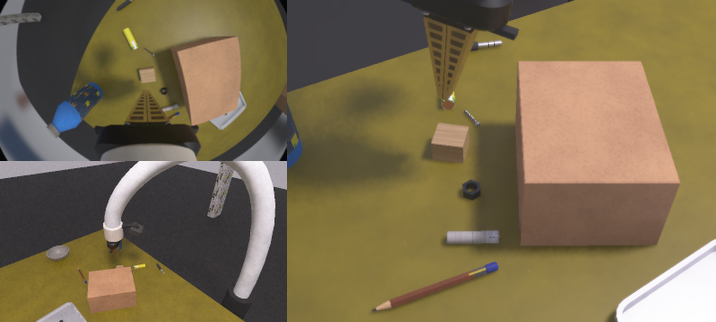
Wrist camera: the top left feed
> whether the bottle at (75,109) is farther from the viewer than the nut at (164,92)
no
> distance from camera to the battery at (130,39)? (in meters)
around 0.19 meters
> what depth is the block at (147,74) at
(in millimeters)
around 207 millimeters
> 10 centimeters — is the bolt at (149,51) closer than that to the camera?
no
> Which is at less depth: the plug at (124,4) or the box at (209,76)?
the box
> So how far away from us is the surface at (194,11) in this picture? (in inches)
around 6 inches
